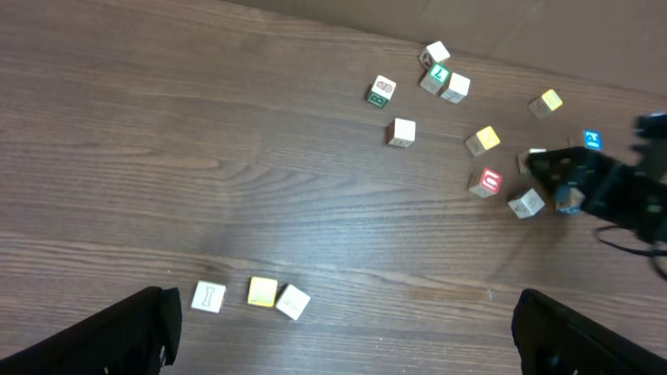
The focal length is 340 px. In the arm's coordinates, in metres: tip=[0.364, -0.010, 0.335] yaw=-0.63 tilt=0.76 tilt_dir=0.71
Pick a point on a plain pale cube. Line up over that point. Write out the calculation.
Plain pale cube: pixel (293, 301)
Spot straight below the gripper: (273, 291)
Gap right in the picture: about 0.023 m
Gap up in the picture: about -0.012 m
Picture right, in the arm's axes = (cos(yaw), sin(yaw)) = (cos(-0.63), sin(-0.63)) = (0.808, -0.589)
Picture up, in the arm's axes = (-sin(yaw), cos(yaw)) = (0.589, 0.808)
Move = gap right * picture right + gap up * picture up = 0.023 * (0.808, -0.589) + (-0.012) * (0.589, 0.808) = (0.012, -0.023) m
Target = tip + move = (0.364, -0.010) + (0.012, -0.023) = (0.376, -0.033) m
Distance to move = sqrt(0.012^2 + (-0.023)^2) = 0.026 m
Lined up to begin with (within 0.02 m)? 0.026 >= 0.02, so no
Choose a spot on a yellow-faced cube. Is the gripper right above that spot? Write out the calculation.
Yellow-faced cube: pixel (263, 285)
Spot straight below the gripper: (273, 291)
Gap right in the picture: about -0.013 m
Gap up in the picture: about 0.006 m
Picture right, in the arm's axes = (cos(yaw), sin(yaw)) = (cos(-0.63), sin(-0.63)) = (0.808, -0.589)
Picture up, in the arm's axes = (-sin(yaw), cos(yaw)) = (0.589, 0.808)
Move = gap right * picture right + gap up * picture up = -0.013 * (0.808, -0.589) + 0.006 * (0.589, 0.808) = (-0.007, 0.013) m
Target = tip + move = (0.364, -0.010) + (-0.007, 0.013) = (0.357, 0.003) m
Distance to move = sqrt((-0.007)^2 + 0.013^2) = 0.015 m
Lined up (within 0.02 m)? 0.015 < 0.02, so yes
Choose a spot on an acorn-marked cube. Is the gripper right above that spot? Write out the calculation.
Acorn-marked cube: pixel (383, 89)
Spot straight below the gripper: (273, 291)
Gap right in the picture: about 0.138 m
Gap up in the picture: about 0.281 m
Picture right, in the arm's axes = (cos(yaw), sin(yaw)) = (cos(-0.63), sin(-0.63)) = (0.808, -0.589)
Picture up, in the arm's axes = (-sin(yaw), cos(yaw)) = (0.589, 0.808)
Move = gap right * picture right + gap up * picture up = 0.138 * (0.808, -0.589) + 0.281 * (0.589, 0.808) = (0.277, 0.146) m
Target = tip + move = (0.364, -0.010) + (0.277, 0.146) = (0.641, 0.136) m
Distance to move = sqrt(0.277^2 + 0.146^2) = 0.313 m
Lined up (within 0.02 m)? 0.313 >= 0.02, so no
